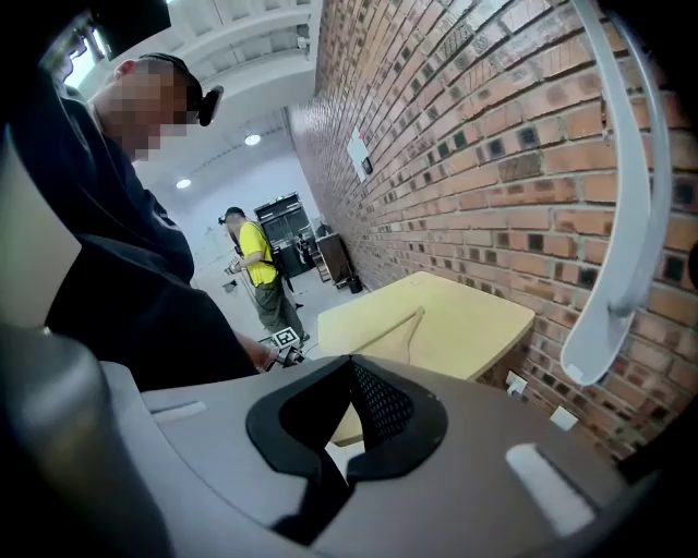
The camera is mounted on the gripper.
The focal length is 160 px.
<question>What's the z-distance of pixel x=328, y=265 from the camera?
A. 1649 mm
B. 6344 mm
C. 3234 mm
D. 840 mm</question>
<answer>C</answer>
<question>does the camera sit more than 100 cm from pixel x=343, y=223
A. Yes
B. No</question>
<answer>A</answer>
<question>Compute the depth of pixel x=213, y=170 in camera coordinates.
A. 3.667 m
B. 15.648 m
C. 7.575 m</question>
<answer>A</answer>
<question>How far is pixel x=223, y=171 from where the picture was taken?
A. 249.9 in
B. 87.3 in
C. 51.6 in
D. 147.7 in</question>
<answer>D</answer>
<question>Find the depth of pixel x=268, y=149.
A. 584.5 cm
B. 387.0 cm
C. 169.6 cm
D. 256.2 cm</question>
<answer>B</answer>
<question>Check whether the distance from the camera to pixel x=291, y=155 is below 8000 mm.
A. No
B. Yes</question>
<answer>B</answer>
